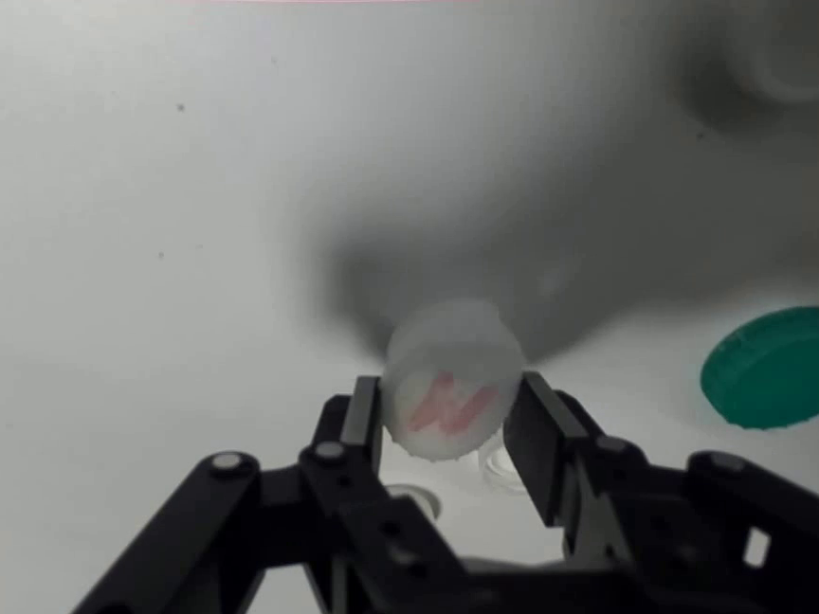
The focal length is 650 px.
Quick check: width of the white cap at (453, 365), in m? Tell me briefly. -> From the image, the width of the white cap at (453, 365) is estimated at 0.03 m.
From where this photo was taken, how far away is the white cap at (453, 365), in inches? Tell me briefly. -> The white cap at (453, 365) appears at a camera distance of 6 in.
